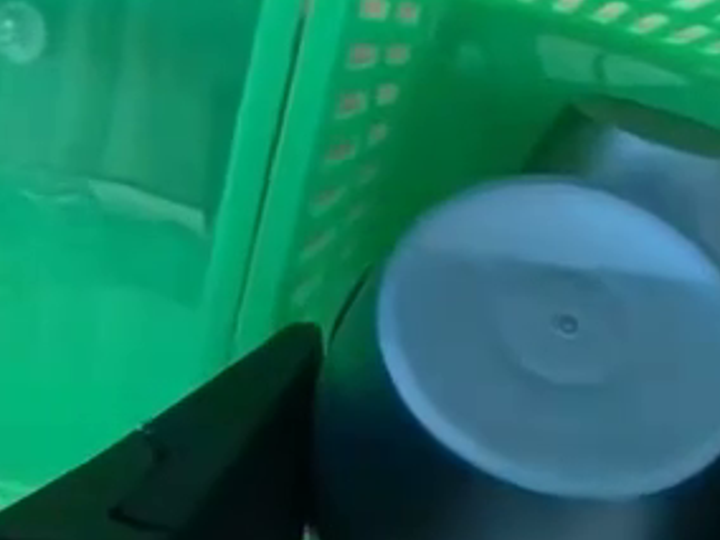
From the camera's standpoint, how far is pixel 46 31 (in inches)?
6.26

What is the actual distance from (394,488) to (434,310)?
17 millimetres

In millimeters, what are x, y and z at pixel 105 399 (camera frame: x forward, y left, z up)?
(182, 53, -27)

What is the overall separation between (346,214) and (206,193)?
41 mm

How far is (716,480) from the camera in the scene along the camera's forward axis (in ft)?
0.242

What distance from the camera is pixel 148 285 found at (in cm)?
17.3

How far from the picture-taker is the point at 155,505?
0.063 meters

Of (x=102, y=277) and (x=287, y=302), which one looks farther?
(x=102, y=277)

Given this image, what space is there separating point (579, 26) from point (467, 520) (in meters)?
0.101

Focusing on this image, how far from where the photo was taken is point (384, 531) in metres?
0.079

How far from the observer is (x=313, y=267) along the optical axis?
125 mm

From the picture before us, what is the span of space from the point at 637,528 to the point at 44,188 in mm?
136

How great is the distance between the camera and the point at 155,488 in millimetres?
66

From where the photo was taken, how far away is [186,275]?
0.561 feet

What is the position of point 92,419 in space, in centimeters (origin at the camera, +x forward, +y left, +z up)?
(18.4, 5.7, -3.2)

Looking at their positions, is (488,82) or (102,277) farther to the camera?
(102,277)

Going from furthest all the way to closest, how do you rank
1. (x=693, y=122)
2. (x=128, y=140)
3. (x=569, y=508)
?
(x=128, y=140) > (x=693, y=122) > (x=569, y=508)

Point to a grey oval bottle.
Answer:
(543, 406)
